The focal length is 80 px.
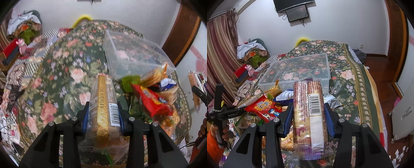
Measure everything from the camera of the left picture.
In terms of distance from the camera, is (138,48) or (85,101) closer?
(85,101)

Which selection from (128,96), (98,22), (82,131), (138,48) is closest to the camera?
(82,131)

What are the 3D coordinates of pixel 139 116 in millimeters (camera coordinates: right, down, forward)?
(81, 74, 156)

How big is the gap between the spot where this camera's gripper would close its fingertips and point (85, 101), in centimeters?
5.0

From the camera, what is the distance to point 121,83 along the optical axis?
0.217 m

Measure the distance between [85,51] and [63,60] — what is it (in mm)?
83

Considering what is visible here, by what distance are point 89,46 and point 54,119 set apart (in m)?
0.262

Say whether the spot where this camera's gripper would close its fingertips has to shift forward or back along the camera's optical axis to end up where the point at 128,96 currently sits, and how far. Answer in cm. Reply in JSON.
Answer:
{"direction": "forward", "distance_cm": 6.1}

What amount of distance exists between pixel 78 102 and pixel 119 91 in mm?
102

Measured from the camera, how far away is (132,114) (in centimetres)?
15.4

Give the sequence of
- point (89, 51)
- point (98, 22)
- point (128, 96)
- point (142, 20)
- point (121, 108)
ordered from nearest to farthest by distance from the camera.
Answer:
point (121, 108) < point (128, 96) < point (89, 51) < point (98, 22) < point (142, 20)

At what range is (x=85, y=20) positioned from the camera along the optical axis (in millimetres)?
1081

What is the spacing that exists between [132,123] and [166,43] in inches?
98.67

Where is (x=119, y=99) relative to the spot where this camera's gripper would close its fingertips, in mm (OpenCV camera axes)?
(39, 3, 53)

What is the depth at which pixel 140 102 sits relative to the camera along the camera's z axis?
0.122 metres

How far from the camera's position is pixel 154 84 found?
16.1 cm

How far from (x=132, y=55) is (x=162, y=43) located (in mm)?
2333

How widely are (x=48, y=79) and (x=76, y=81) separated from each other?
0.398 feet

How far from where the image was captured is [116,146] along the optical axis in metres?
0.059

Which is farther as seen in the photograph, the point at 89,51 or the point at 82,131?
the point at 89,51

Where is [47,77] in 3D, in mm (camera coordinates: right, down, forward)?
(-193, -19, 225)

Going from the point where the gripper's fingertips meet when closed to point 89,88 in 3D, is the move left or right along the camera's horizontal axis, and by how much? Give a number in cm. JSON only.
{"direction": "left", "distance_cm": 3.4}

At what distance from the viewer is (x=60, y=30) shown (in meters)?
0.683

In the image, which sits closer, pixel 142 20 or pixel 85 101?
pixel 85 101

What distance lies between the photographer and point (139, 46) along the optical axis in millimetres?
286

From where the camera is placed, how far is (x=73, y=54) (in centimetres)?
23.9

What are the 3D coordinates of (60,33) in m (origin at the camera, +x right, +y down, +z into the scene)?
(-0.502, -0.578, 0.695)
